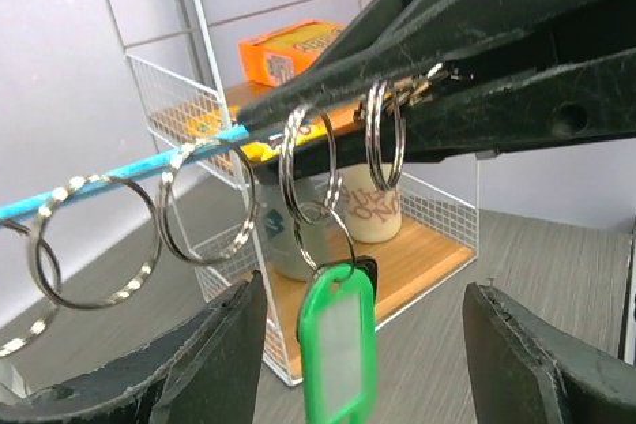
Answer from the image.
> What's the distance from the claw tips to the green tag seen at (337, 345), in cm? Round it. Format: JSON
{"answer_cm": 3}
